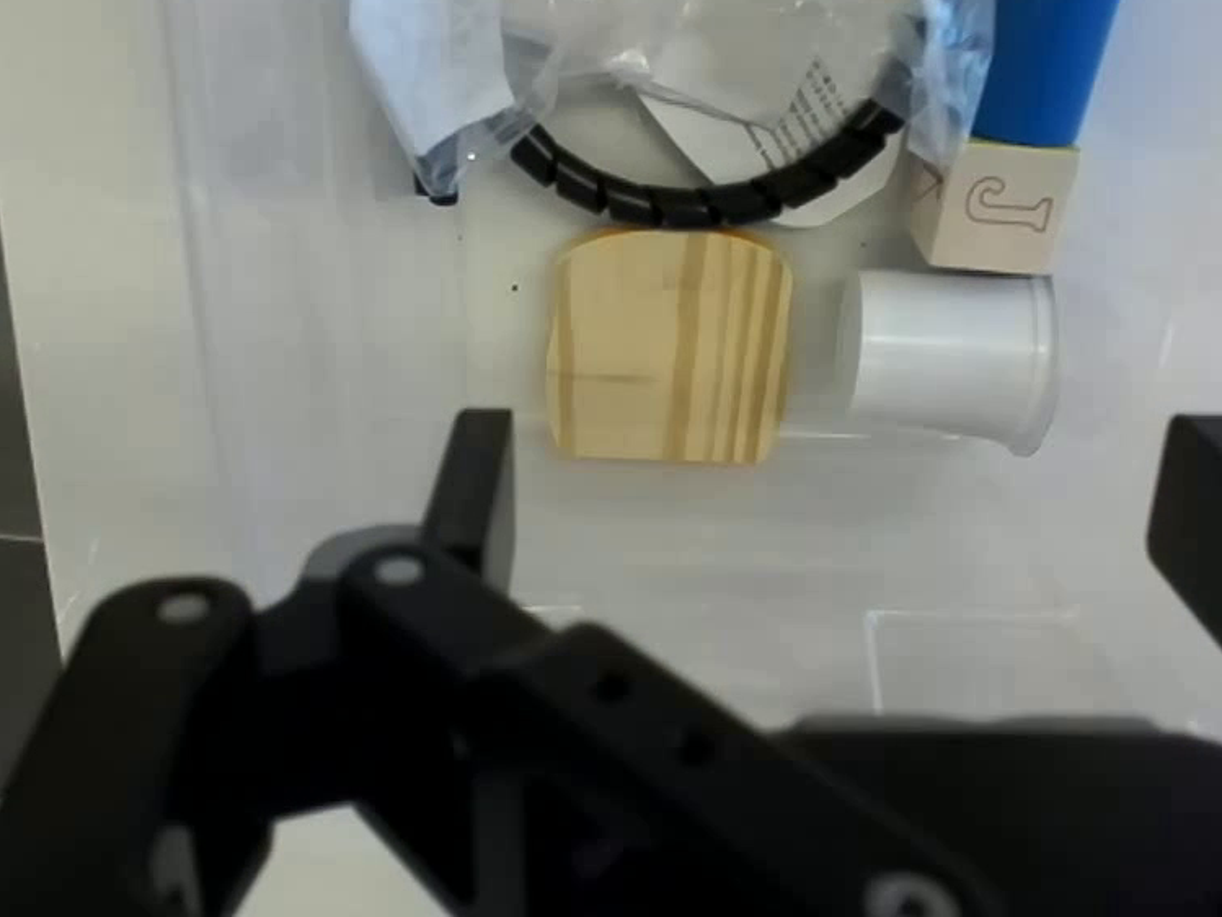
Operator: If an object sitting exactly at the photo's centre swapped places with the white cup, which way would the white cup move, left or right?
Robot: Left
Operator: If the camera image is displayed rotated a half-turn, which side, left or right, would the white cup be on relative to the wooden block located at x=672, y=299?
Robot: Left
